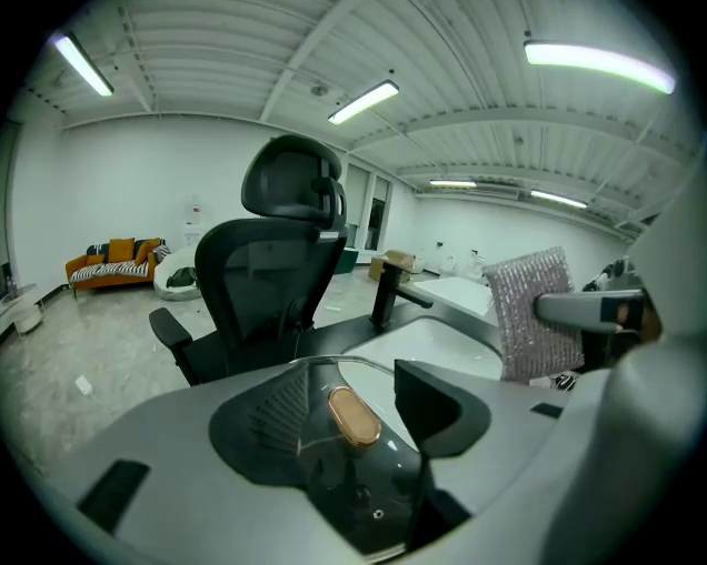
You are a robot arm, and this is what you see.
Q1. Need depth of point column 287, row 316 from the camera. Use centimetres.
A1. 54.0

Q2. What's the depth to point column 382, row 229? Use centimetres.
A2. 470.2

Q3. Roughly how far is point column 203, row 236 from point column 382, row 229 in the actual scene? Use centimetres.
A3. 487.6

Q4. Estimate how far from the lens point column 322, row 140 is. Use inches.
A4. 107.0

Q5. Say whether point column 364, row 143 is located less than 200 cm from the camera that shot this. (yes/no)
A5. no

